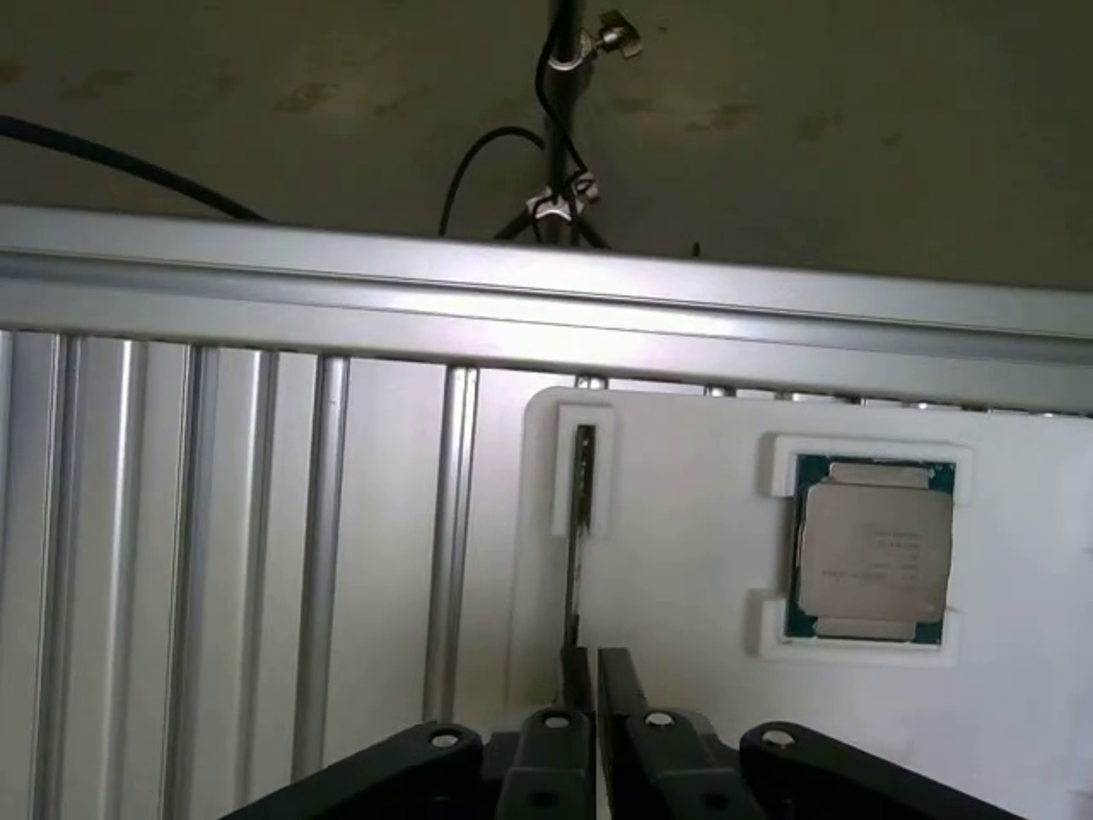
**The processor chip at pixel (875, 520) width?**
4.4 cm

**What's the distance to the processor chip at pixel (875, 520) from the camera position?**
18.7 cm

